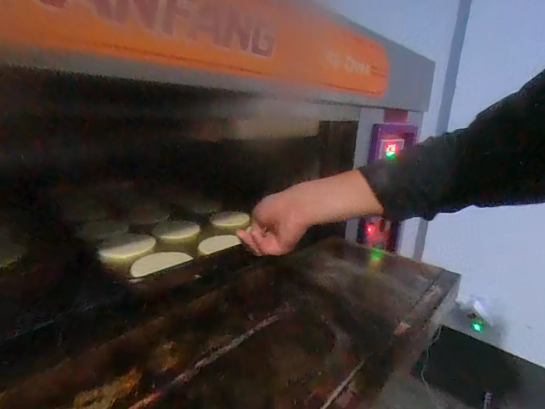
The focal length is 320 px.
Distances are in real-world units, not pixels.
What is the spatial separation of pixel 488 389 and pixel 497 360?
116 millimetres

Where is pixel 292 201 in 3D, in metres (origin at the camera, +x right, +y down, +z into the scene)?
(0.031, -0.004, 0.461)

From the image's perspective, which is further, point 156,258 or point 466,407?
point 466,407

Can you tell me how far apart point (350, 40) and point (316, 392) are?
1.610ft

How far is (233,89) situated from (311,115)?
0.135 metres

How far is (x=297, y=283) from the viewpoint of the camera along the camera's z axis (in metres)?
0.506

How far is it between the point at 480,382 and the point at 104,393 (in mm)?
1393

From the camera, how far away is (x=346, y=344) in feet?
1.223

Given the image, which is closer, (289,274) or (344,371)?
(344,371)

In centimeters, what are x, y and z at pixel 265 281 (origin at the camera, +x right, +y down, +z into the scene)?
(-1.0, 12.1, 50.4)

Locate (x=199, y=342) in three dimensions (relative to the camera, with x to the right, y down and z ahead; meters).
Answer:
(-0.085, 0.162, 0.379)

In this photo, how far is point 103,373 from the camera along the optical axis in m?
0.342

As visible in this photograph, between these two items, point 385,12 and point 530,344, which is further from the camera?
point 530,344

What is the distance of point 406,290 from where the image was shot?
0.493 meters

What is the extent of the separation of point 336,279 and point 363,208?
0.146 metres

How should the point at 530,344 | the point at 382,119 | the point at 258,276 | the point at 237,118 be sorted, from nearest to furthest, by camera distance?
the point at 258,276
the point at 237,118
the point at 382,119
the point at 530,344

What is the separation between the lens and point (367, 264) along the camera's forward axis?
0.578 meters

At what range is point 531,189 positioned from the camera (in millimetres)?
375

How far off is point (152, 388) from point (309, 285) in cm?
25.9

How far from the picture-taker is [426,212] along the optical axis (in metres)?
0.429

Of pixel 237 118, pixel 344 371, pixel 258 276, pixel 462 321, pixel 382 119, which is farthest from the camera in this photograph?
pixel 462 321

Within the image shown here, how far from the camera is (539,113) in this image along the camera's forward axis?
1.087 ft

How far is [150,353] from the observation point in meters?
0.368
